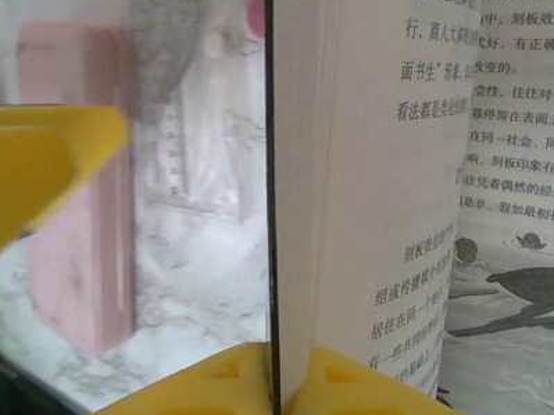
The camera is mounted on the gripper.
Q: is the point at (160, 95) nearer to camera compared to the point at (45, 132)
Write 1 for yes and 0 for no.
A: 0
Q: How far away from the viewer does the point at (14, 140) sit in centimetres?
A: 12.3
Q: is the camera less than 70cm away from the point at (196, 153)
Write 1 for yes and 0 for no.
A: 1
